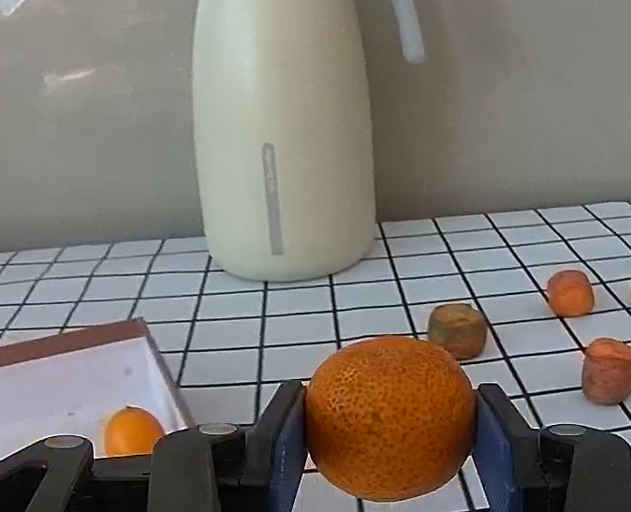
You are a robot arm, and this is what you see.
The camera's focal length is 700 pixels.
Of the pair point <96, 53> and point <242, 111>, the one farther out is point <96, 53>.
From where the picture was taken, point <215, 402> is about 14.8 inches away.
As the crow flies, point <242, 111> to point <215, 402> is 7.8 inches.
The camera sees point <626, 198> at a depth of 25.1 inches.
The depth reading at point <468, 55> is 23.2 inches.
